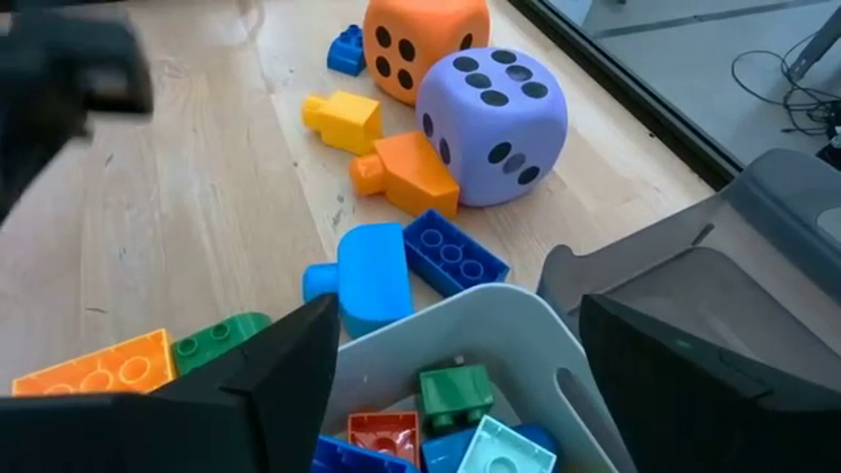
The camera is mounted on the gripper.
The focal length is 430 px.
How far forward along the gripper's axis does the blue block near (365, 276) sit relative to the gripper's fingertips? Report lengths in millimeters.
109
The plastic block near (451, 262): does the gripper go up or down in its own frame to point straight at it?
down
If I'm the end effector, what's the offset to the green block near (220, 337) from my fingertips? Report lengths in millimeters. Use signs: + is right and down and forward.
[-113, 66, 87]
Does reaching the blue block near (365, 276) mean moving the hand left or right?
left
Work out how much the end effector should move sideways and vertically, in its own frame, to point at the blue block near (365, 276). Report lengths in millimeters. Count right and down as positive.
[-41, 42]
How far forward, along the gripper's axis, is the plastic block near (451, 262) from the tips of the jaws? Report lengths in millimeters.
130
